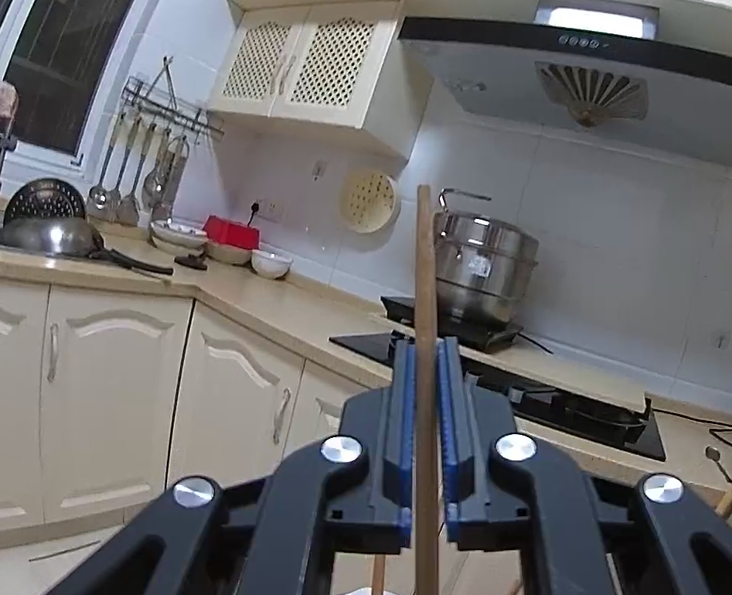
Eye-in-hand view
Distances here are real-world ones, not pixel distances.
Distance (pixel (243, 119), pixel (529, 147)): 102 centimeters
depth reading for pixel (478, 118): 143 centimeters
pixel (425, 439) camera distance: 10 centimeters
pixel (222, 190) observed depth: 188 centimeters
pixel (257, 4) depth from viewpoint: 152 centimeters
